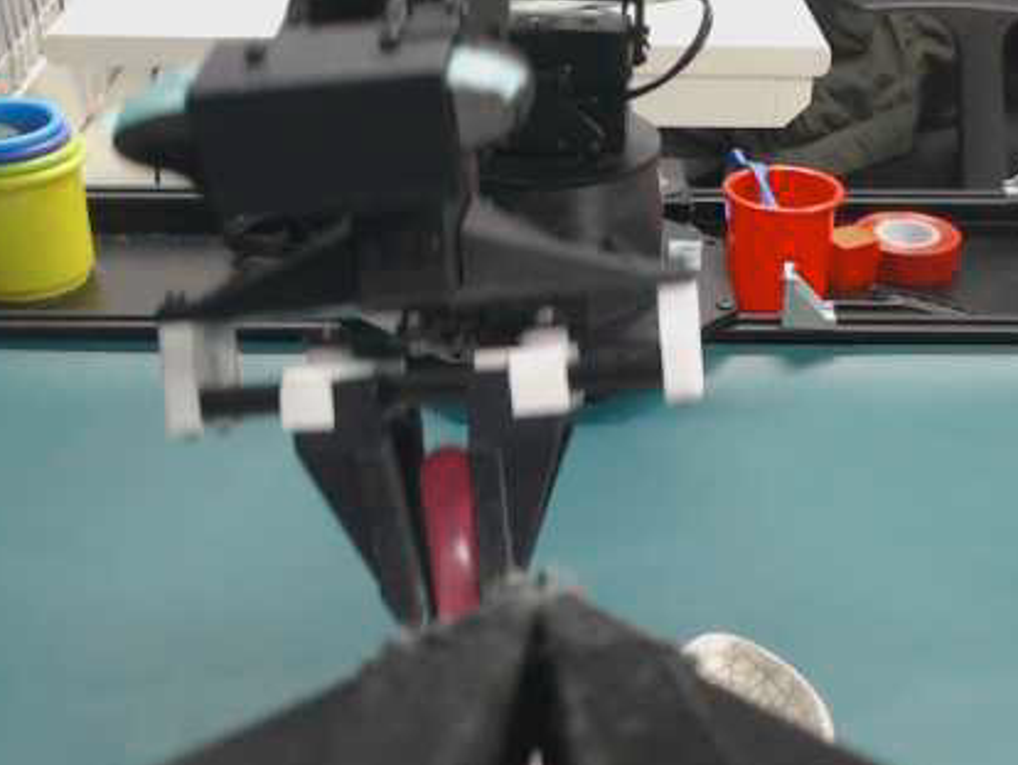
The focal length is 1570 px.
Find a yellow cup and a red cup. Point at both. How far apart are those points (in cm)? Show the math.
Yellow cup: pixel (11, 198), depth ≈ 82.3 cm
Red cup: pixel (783, 234), depth ≈ 84.0 cm
Offset across the image ≈ 41.0 cm
Depth offset = 84.0 - 82.3 = 1.7 cm
Straight-line distance = √(offset across the image² + depth offset²) = √(41.0² + 1.7²) = 41.0 cm
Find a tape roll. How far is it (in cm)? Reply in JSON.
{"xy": [915, 242], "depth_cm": 89.6}
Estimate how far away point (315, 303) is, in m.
0.402
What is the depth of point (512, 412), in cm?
41.2
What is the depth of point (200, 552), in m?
0.660
